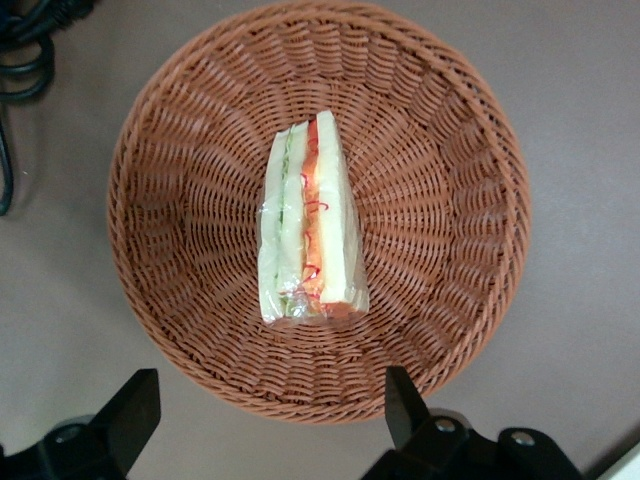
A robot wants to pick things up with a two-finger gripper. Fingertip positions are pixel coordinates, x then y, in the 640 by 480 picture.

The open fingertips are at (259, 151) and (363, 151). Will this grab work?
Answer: No

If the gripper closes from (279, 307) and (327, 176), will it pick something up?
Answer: No

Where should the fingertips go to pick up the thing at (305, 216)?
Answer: [[235, 252], [374, 236]]

